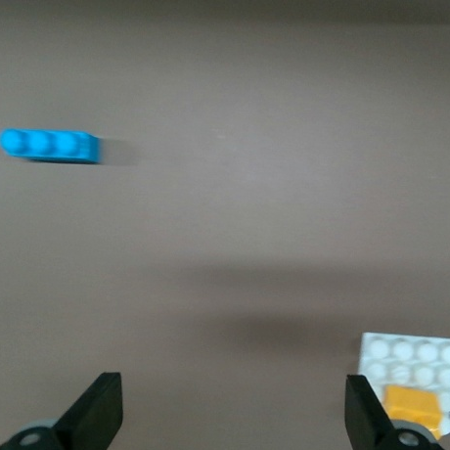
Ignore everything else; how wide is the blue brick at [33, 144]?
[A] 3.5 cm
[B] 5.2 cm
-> [A]
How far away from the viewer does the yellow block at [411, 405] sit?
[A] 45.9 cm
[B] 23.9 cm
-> [A]
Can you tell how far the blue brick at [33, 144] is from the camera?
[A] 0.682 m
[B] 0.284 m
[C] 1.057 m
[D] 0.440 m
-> [D]
